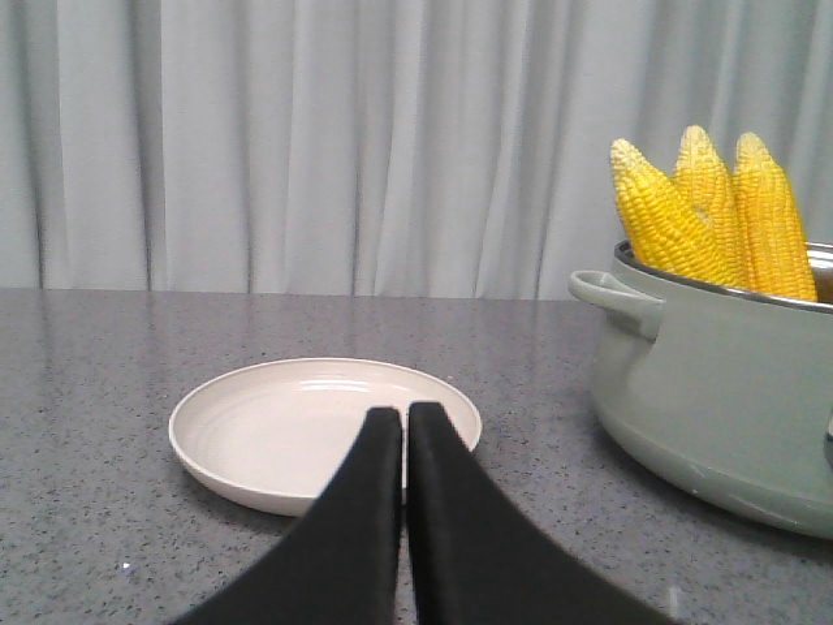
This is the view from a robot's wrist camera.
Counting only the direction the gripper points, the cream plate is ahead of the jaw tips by 27cm.
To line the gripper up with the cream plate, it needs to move 9cm to the left.
